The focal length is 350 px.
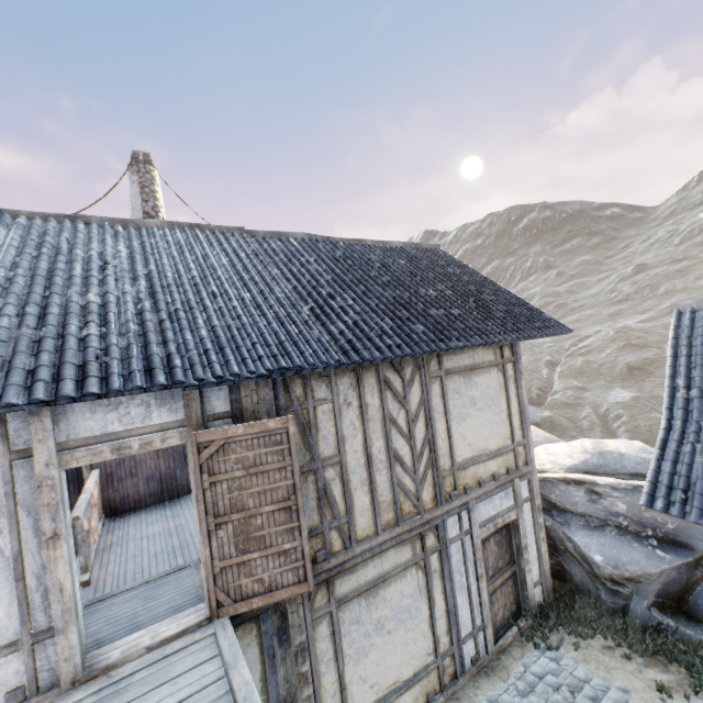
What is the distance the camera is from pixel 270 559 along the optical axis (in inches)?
169

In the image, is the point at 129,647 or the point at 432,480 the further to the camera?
the point at 432,480

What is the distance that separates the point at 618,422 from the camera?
26.3 meters

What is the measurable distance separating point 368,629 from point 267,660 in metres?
1.59

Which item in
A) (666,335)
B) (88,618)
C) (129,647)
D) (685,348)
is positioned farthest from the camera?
(666,335)

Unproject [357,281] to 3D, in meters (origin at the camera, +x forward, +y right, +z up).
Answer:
(7.06, 0.12, 1.40)

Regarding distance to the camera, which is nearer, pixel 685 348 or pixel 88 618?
pixel 88 618

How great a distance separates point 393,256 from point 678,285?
189 ft

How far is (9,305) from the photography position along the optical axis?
389 centimetres

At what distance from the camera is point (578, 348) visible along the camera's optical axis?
4044 centimetres

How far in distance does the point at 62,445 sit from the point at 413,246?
8991mm

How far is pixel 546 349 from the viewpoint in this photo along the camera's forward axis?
43.0m

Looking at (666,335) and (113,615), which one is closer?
(113,615)

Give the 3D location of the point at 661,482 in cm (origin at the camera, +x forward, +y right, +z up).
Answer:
(527, 465, -197)

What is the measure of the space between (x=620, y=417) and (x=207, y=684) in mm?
32074

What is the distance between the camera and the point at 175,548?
6164 mm

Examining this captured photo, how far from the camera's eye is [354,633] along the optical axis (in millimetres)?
5148

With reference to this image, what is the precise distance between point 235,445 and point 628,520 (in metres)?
8.27

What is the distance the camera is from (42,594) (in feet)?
11.3

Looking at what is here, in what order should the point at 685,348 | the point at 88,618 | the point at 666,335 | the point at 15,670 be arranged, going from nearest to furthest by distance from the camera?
the point at 15,670, the point at 88,618, the point at 685,348, the point at 666,335

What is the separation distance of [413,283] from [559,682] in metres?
7.59

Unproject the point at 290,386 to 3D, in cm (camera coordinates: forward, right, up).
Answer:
(489, -85, -48)

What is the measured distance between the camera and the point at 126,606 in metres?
4.77
